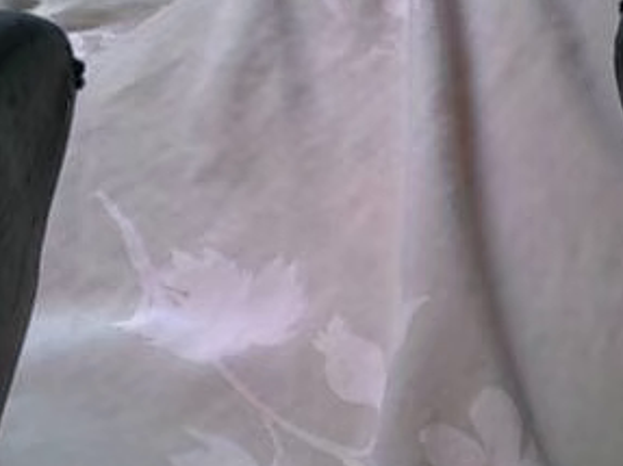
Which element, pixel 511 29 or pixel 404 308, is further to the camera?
pixel 511 29

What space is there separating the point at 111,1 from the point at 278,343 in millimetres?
366

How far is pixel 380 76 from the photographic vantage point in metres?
0.343

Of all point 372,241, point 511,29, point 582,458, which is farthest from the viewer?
point 511,29

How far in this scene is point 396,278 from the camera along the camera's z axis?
27.4 cm

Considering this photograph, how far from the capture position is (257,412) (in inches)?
9.96

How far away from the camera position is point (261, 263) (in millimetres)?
294

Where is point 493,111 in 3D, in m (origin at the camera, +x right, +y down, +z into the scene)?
(0.067, -0.045, 0.316)

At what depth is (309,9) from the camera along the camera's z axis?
38.2 centimetres

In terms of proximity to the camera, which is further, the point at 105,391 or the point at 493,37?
the point at 493,37

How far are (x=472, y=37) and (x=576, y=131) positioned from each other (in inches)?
2.59

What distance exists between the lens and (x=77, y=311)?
0.292 m

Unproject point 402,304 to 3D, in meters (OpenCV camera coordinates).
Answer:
(0.027, 0.021, 0.264)

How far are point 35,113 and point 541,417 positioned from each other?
0.602 feet

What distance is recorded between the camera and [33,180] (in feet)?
0.285

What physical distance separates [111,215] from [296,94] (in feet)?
0.289

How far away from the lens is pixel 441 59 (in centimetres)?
33.8

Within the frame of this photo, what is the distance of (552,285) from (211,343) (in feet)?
0.349

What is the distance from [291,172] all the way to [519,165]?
0.083m

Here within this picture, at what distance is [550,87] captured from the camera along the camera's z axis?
320 mm

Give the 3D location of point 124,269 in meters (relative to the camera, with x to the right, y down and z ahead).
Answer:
(-0.065, 0.012, 0.304)

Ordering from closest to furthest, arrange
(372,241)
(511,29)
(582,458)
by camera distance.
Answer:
(582,458), (372,241), (511,29)

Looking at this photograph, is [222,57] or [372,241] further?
[222,57]
